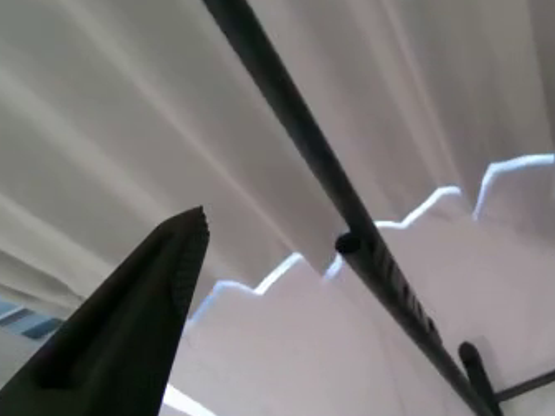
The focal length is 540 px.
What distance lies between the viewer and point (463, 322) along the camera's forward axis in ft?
3.58

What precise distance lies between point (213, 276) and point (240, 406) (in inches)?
13.73

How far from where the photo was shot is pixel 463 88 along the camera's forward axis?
107.9 cm

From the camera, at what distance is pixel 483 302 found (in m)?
1.09

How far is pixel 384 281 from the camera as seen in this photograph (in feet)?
1.50

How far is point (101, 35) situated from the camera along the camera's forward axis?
3.085ft

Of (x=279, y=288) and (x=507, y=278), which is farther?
(x=279, y=288)

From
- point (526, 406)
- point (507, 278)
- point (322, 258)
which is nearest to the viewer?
point (526, 406)

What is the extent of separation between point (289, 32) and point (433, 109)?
0.34m

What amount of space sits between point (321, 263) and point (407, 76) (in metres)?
0.51

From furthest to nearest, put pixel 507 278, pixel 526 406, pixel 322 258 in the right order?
pixel 322 258
pixel 507 278
pixel 526 406

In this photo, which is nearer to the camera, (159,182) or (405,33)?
(405,33)

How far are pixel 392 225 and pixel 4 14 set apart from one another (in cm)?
88.6

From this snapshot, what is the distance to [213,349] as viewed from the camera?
1.38 metres

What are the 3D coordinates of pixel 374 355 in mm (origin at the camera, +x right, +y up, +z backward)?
(214, -327, -1152)

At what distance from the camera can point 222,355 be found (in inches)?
53.29

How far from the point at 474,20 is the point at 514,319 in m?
0.60

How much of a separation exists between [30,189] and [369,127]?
679 millimetres

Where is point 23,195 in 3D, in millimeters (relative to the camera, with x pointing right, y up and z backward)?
(-483, 21, -1131)

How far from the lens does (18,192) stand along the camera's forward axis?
112.4 cm

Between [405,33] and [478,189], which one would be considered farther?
[478,189]

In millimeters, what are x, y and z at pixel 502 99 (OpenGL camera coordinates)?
(485, 235, -1105)

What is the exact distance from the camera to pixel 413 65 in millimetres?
1003
